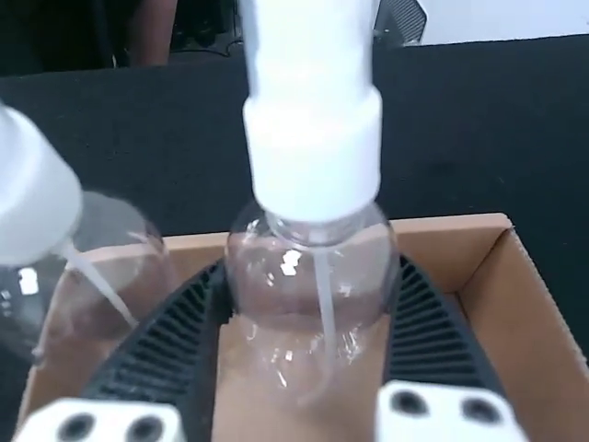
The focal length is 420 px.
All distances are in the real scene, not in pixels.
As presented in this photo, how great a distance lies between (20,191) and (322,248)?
59 mm

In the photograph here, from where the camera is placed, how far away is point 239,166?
214 millimetres

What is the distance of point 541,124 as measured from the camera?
9.26 inches

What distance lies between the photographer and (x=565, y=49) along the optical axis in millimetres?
267

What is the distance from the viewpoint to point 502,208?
0.21 m

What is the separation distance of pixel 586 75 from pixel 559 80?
0.02 meters

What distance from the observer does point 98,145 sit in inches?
8.64

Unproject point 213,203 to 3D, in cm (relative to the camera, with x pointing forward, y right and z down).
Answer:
(20.1, -3.7, -0.5)

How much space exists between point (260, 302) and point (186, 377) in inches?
0.99

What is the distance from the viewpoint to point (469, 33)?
0.83m

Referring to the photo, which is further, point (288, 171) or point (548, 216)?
point (548, 216)

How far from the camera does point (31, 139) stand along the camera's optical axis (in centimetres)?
7.7

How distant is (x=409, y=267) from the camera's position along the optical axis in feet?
0.35

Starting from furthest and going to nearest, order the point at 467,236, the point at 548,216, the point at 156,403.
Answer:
the point at 548,216 → the point at 467,236 → the point at 156,403

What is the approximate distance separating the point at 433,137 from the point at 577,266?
9.3cm

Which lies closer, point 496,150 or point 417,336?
point 417,336

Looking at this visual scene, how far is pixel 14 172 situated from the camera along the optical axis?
7.4 cm

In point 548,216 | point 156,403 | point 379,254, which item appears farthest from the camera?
point 548,216

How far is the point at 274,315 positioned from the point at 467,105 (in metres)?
0.20

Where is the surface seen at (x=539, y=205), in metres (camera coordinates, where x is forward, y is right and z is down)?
(0.207, 0.124, -0.005)

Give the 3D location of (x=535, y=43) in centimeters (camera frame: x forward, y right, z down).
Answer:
(26.9, 15.8, -11.0)

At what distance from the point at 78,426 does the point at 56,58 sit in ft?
2.39

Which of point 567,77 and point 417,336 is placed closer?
point 417,336
